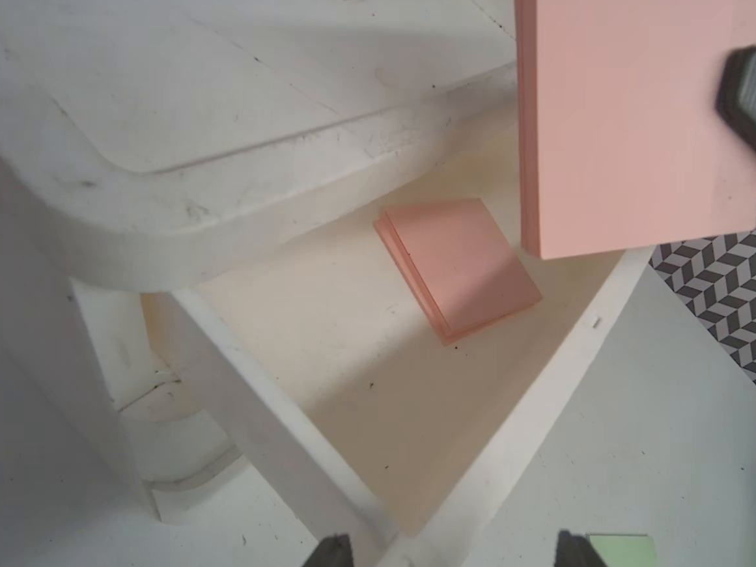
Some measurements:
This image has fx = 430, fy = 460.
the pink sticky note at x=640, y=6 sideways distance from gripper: Right by 5.5 cm
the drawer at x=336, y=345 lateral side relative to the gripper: Left
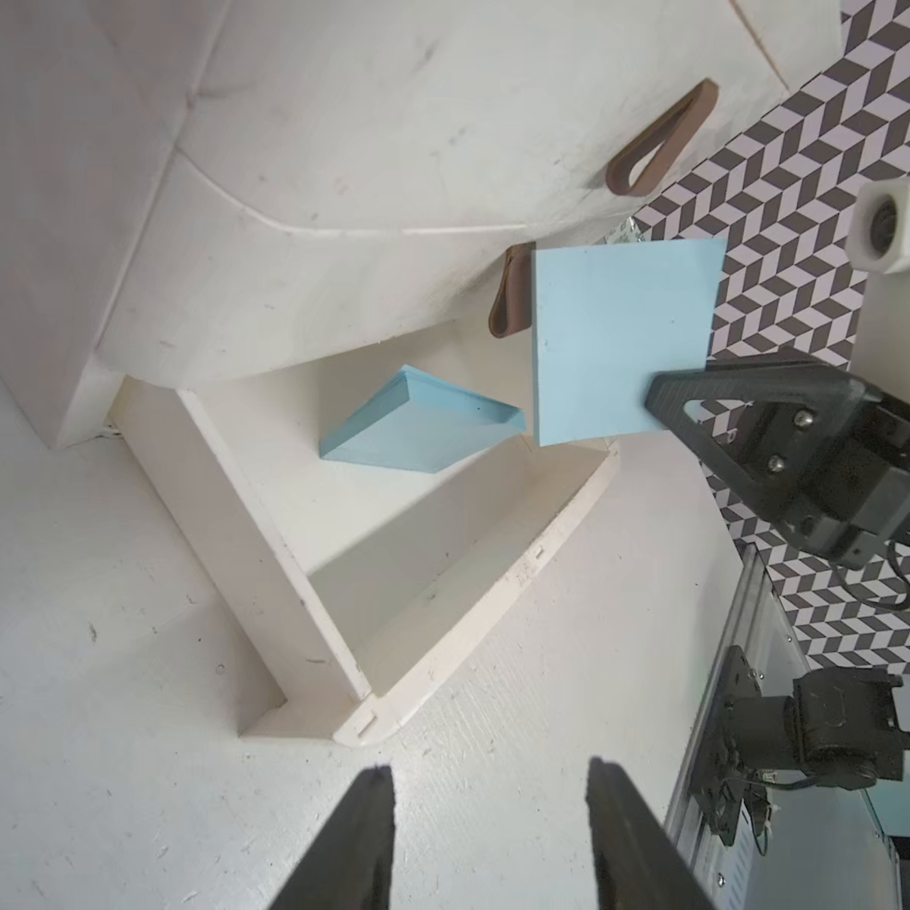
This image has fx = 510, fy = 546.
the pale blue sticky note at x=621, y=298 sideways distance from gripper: Right by 6.4 cm
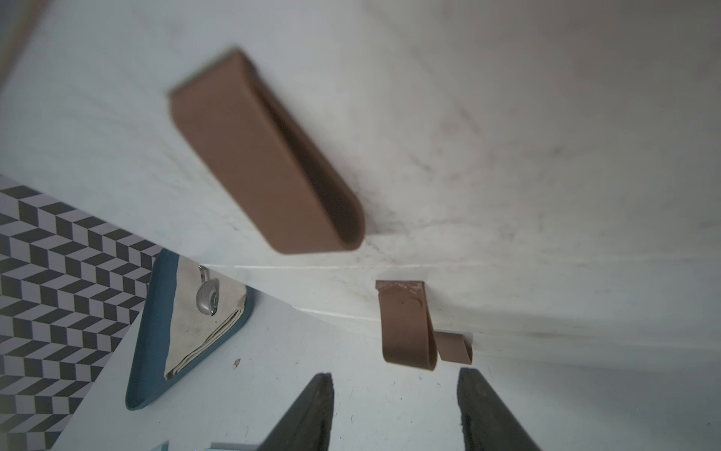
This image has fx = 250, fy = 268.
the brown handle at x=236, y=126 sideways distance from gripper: Left by 2.6 cm
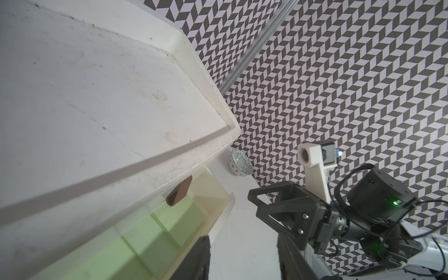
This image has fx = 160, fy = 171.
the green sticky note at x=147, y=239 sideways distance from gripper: Left by 12.8 cm
